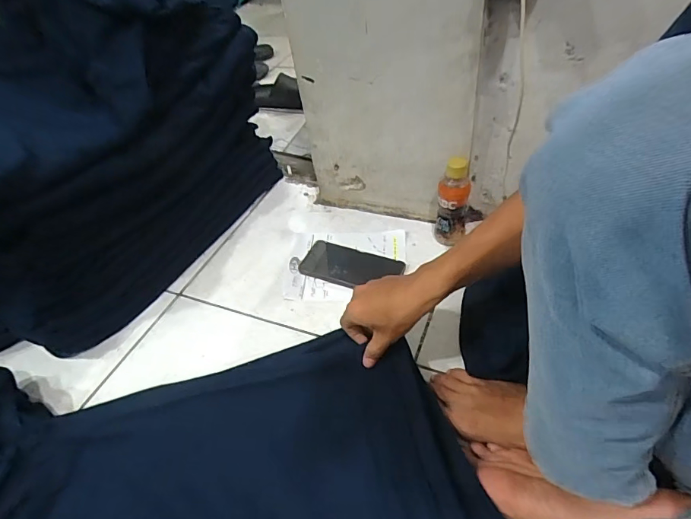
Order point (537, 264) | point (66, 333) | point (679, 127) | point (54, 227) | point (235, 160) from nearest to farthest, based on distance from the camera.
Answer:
point (679, 127) → point (537, 264) → point (54, 227) → point (66, 333) → point (235, 160)

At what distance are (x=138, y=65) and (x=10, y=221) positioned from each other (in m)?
0.261

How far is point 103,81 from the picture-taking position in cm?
60.5

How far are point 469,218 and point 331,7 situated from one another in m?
0.406

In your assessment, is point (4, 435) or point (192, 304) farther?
point (192, 304)

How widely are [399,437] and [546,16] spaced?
0.537m

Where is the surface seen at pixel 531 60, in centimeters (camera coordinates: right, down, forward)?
(24.8, -26.5, 57.2)

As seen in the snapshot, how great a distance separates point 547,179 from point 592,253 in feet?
0.142

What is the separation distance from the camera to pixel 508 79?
602mm

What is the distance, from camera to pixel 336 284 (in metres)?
0.696

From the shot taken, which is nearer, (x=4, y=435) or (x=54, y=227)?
(x=4, y=435)

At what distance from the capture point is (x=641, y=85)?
0.175 meters

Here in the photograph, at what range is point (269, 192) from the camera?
2.889ft

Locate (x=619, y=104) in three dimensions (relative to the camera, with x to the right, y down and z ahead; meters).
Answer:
(0.115, -0.065, 0.179)

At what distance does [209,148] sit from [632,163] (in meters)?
0.755

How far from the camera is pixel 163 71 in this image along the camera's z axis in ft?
2.143

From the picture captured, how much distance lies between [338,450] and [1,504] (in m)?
0.355

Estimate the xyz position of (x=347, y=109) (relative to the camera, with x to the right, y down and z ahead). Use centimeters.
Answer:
(0.2, -23.5, 67.7)

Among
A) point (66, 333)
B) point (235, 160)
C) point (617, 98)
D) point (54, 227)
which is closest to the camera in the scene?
point (617, 98)

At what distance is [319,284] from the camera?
2.279 feet

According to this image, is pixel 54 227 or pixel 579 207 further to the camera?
pixel 54 227

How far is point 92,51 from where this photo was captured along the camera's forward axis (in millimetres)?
603

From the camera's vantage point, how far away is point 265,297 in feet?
2.260
